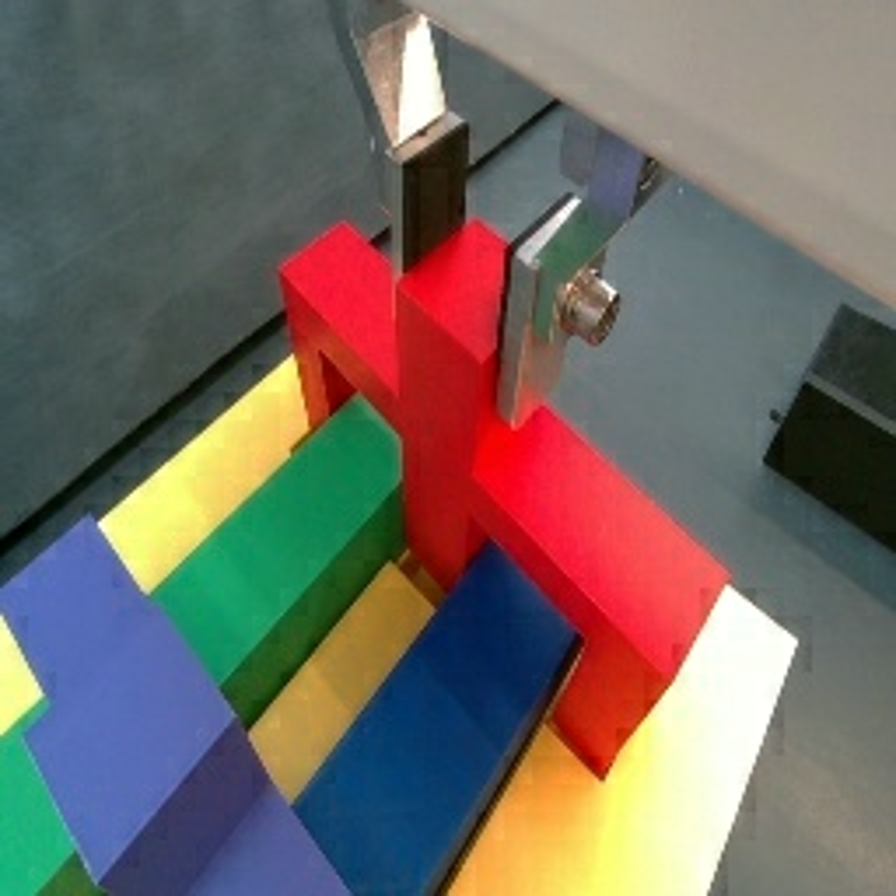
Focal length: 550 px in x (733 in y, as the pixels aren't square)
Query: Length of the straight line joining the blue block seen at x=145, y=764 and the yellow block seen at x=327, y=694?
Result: 8.5cm.
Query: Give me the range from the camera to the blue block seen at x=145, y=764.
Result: 10.7cm.
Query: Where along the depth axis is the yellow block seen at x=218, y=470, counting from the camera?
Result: 23.5cm.
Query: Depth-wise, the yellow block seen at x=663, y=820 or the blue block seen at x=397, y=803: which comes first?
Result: The blue block.
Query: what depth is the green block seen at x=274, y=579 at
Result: 17.8cm.
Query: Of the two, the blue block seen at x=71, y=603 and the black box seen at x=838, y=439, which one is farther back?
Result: The black box.
